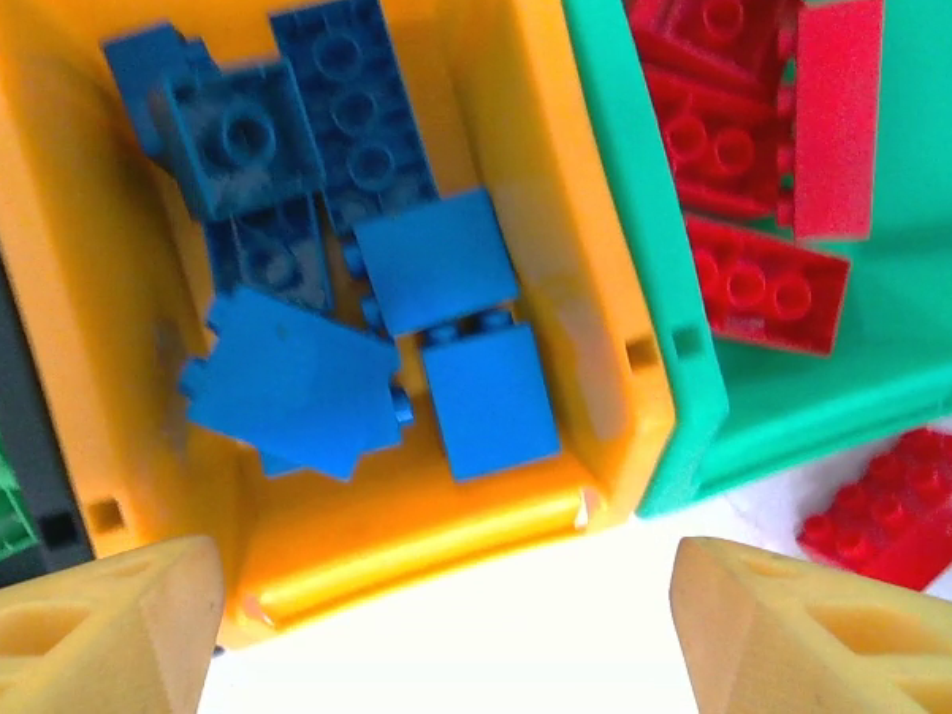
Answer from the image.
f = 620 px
Question: State whether the blue brick located at column 488, row 388 appears to the right or left of the fingertips in the image.
Answer: right

Question: Considering only vertical motion in the image, which direction moves the gripper toward the blue lego located at column 436, row 262?
Answer: up

Question: Given the blue lego located at column 436, row 262, is the blue brick located at column 488, row 388 down or up from it in the picture?
Answer: down

